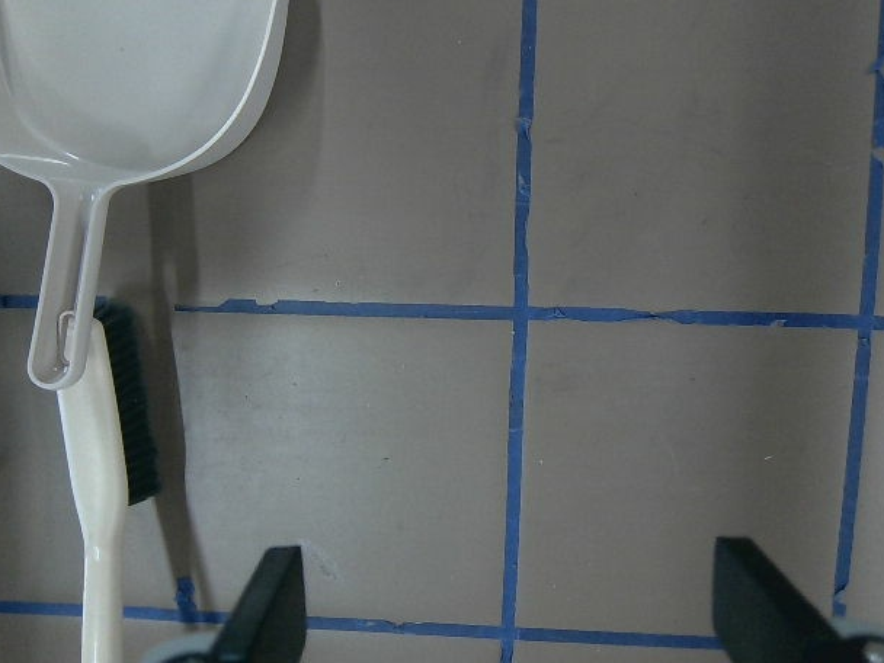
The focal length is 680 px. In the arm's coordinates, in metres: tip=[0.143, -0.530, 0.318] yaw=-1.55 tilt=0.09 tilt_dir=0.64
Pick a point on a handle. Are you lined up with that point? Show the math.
Handle: at (80, 208)
Going straight down, the gripper lands at: (497, 379)
Error right in the image ≈ -0.257 m
Error up in the image ≈ 0.120 m
Image right, in the arm's axes = (cos(yaw), sin(yaw)) = (cos(-1.55), sin(-1.55)) = (0.021, -1.000)
Image up, in the arm's axes = (-sin(yaw), cos(yaw)) = (1.000, 0.021)
Move = error right × image right + error up × image up = -0.257 × (0.021, -1.000) + 0.120 × (1.000, 0.021) = (0.115, 0.260) m
Goal = tip + move = (0.143, -0.530) + (0.115, 0.260) = (0.258, -0.270) m
Distance to move = √(0.115² + 0.260²) = 0.284 m
Lined up (within 0.02 m)? 0.284 ≥ 0.02, so no
